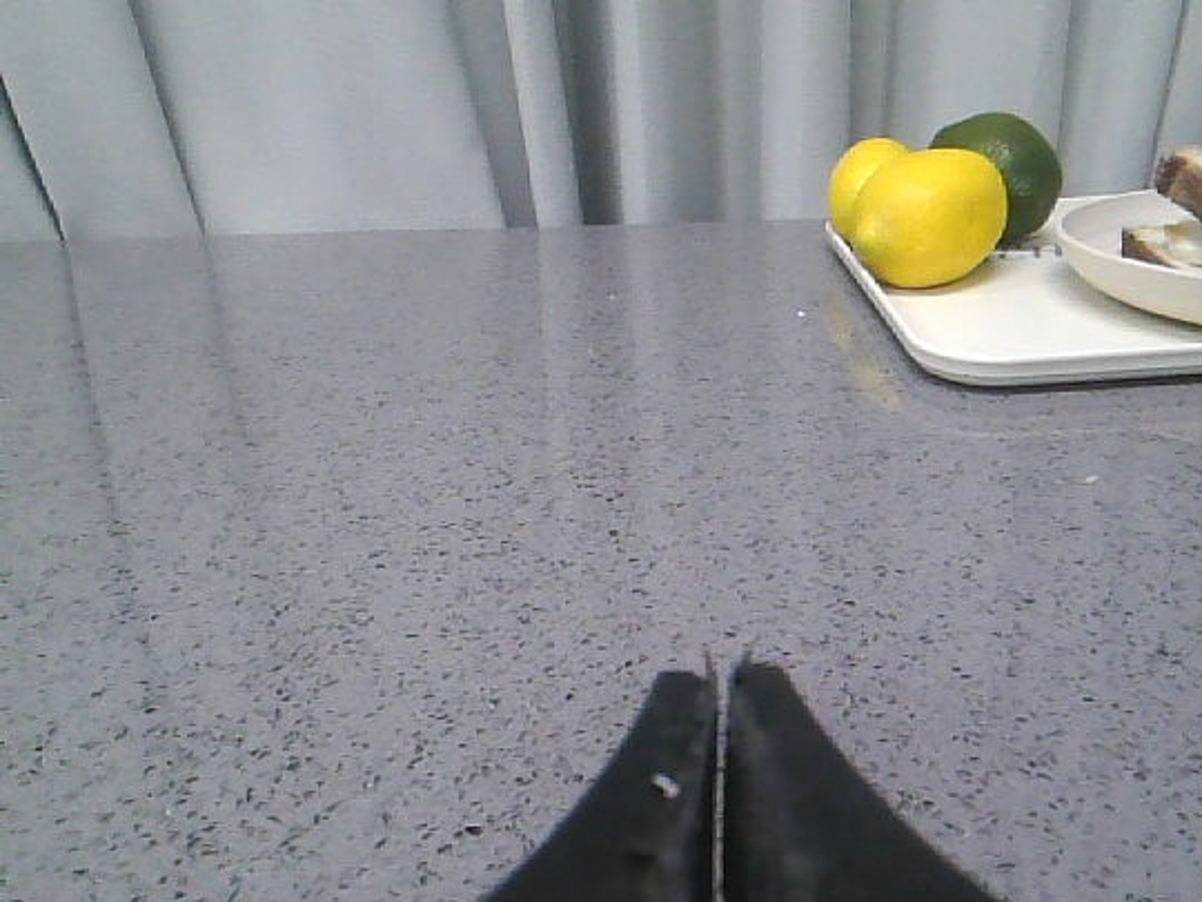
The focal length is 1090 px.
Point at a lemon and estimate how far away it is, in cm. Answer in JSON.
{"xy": [931, 210], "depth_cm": 49.5}
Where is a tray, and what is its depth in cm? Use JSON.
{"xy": [1016, 324], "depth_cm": 47.6}
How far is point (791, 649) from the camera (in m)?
0.261
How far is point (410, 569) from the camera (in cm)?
30.5
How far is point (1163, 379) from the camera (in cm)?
41.4
